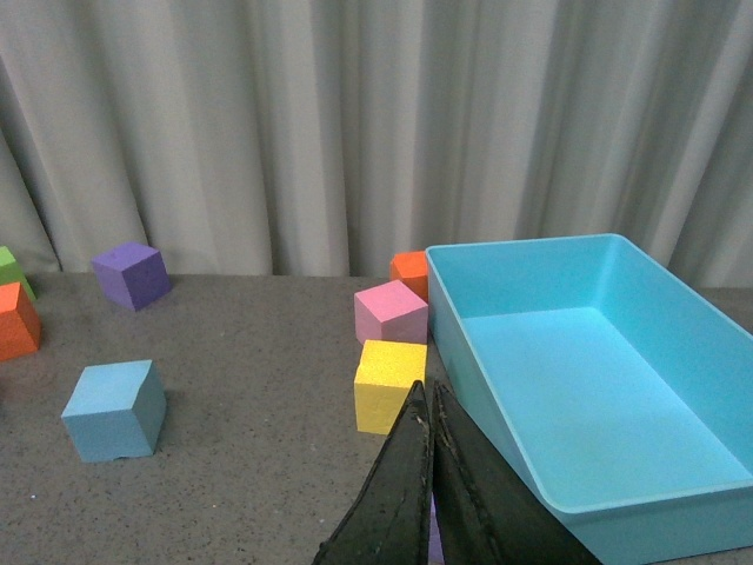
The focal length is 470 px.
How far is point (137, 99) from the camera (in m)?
0.566
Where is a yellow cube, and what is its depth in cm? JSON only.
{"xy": [391, 365], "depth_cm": 41.7}
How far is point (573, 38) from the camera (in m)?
0.544
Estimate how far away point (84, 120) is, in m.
0.557
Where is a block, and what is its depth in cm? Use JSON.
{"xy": [113, 414], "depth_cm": 38.0}
